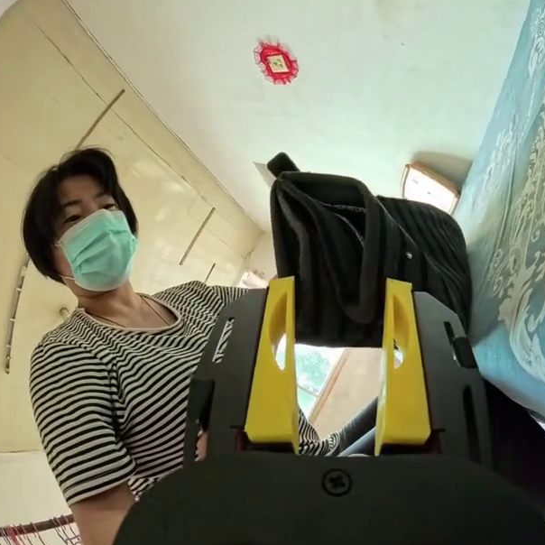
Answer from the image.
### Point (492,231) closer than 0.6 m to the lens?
Yes

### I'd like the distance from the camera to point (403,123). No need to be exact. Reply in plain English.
It's about 1.00 m away.

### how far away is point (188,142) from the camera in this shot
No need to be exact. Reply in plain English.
Somewhere near 2.51 m.

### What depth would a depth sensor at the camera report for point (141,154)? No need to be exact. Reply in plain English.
Roughly 2.37 m.

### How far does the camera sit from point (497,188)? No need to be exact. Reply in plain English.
Its depth is about 0.39 m.

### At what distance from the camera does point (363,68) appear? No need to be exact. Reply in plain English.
Estimated at 0.86 m.

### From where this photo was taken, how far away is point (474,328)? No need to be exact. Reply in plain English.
About 0.25 m.

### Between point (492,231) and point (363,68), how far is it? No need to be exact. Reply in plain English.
That's roughly 0.97 m.

